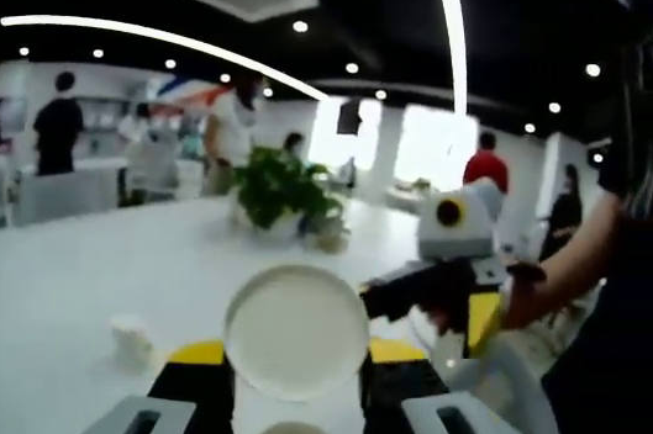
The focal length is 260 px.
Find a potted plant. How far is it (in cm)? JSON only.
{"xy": [283, 196], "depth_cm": 79.5}
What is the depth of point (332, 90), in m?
5.523
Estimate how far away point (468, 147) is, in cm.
415.4
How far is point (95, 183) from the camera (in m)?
0.905
